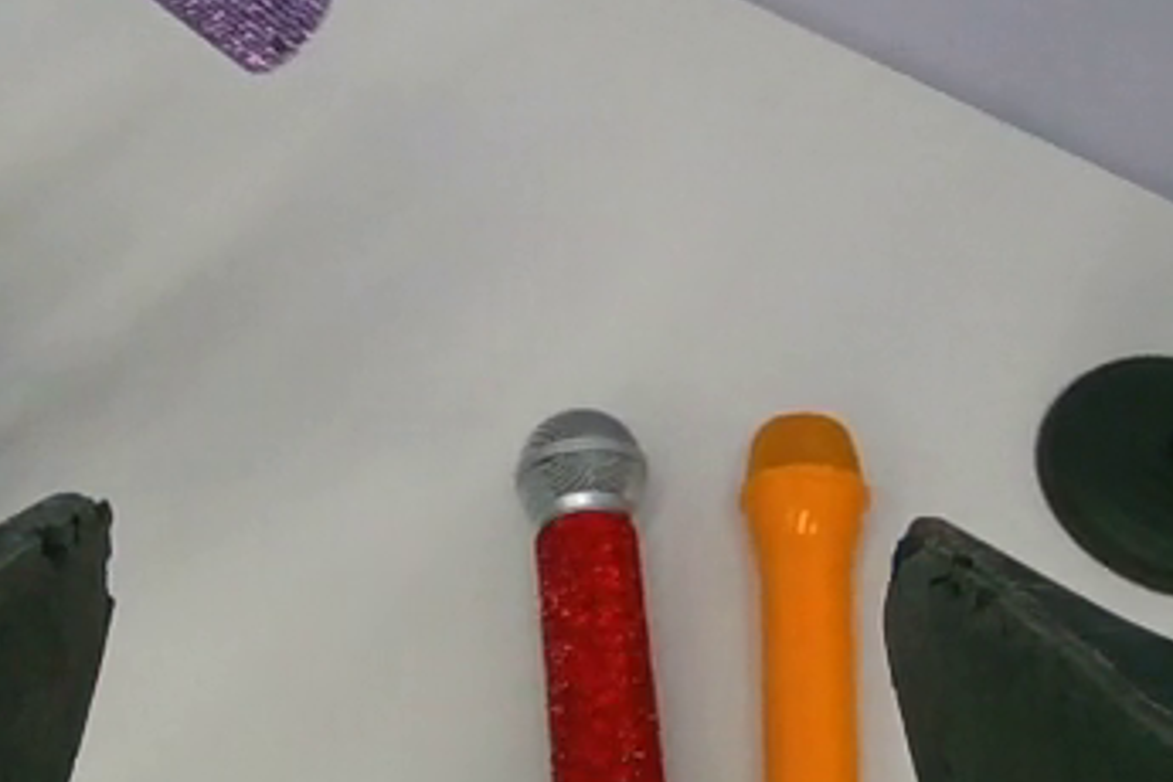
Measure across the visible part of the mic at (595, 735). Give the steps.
Physical span: about 3.6 cm
Opposite edges: (552, 739), (657, 731)
Apparent span = sqrt((657 - 552)^2 + (739 - 731)^2) = 105 px
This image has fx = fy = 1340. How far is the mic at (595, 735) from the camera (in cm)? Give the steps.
Depth = focal length * physical span / apparent span = 1340 * 3.6 / 105 = 45.9 cm
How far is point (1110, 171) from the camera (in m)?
0.646
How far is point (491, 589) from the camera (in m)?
0.519
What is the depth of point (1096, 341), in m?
0.583
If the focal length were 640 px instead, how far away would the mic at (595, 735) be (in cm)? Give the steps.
Depth = focal length * physical span / apparent span = 640 * 3.6 / 105 = 21.9 cm
